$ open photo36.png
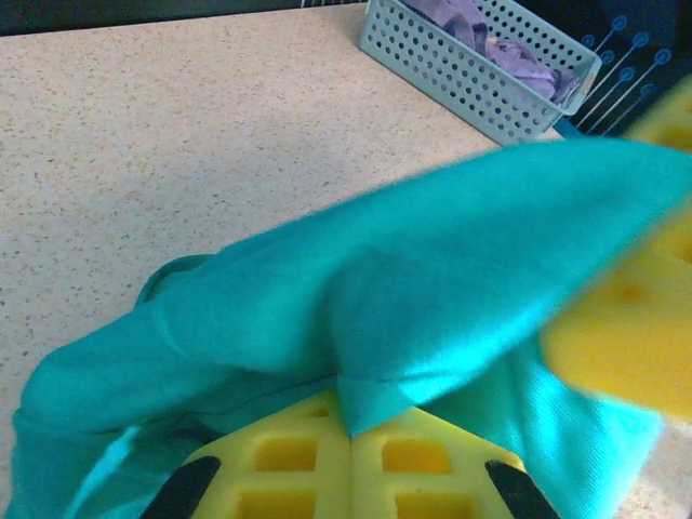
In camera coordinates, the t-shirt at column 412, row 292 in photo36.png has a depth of 3 inches.
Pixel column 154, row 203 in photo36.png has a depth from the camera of 14 inches.
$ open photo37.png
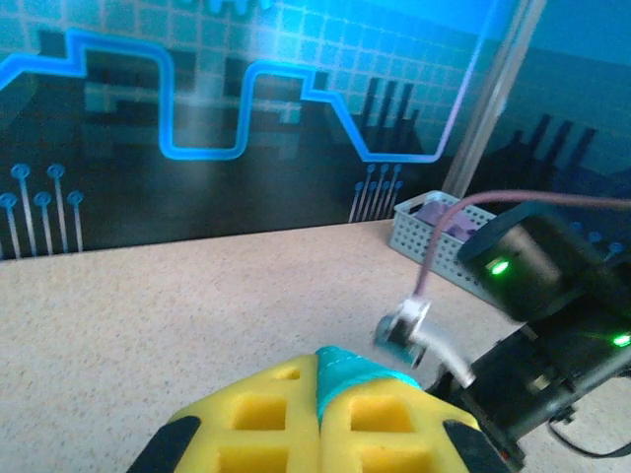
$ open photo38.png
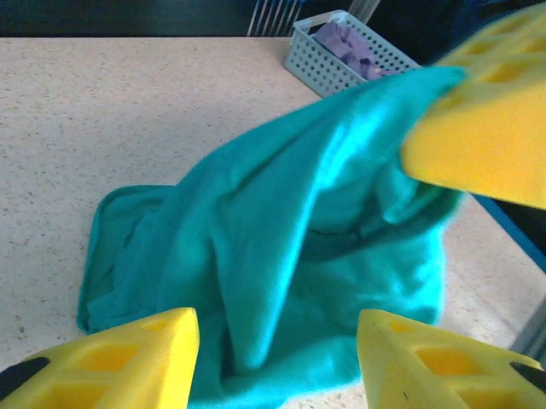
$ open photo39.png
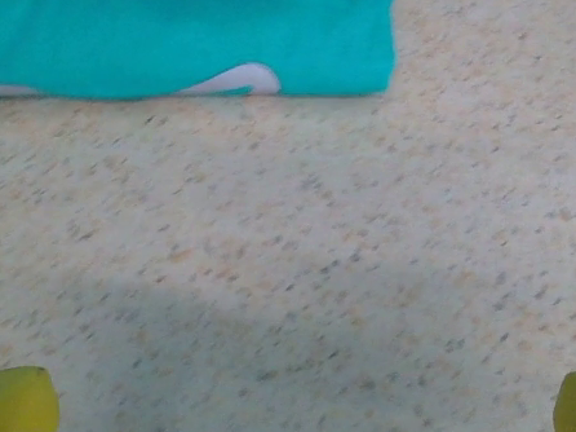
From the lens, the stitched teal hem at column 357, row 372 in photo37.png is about 3 inches away.
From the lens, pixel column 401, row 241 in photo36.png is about 3 inches away.
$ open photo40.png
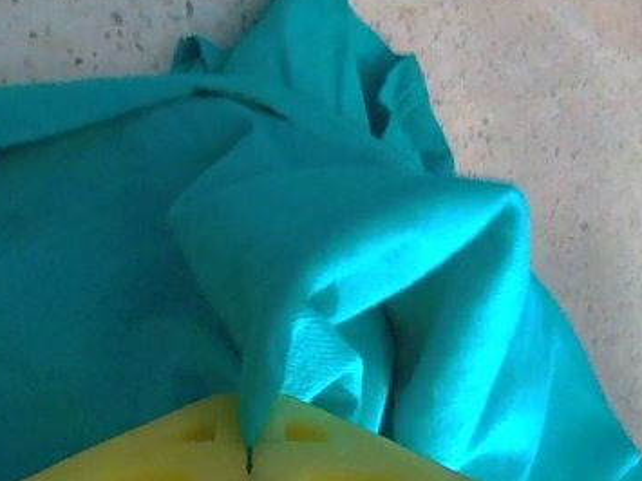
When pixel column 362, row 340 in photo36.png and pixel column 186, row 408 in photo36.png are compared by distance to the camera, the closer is pixel column 362, row 340 in photo36.png.
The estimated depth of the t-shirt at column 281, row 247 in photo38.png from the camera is 4 inches.
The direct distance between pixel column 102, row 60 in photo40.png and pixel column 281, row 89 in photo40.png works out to 2 inches.
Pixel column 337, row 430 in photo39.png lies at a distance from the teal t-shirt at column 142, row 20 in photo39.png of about 7 inches.
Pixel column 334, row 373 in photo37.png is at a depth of 3 inches.
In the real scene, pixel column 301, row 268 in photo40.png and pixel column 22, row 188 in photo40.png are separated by 4 inches, point to point.
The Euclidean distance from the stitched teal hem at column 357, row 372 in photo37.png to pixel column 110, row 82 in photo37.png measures 21 inches.
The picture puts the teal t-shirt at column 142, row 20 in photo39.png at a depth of 8 inches.
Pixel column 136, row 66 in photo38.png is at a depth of 20 inches.
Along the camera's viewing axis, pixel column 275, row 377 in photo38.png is 4 inches out.
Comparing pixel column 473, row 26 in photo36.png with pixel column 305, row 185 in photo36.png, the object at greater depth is pixel column 473, row 26 in photo36.png.
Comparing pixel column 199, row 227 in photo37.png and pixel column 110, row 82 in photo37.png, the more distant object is pixel column 199, row 227 in photo37.png.
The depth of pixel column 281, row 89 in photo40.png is 8 inches.
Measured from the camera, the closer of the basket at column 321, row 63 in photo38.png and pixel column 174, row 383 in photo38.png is pixel column 174, row 383 in photo38.png.
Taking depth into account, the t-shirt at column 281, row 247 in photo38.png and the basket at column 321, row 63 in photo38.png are 23 inches apart.
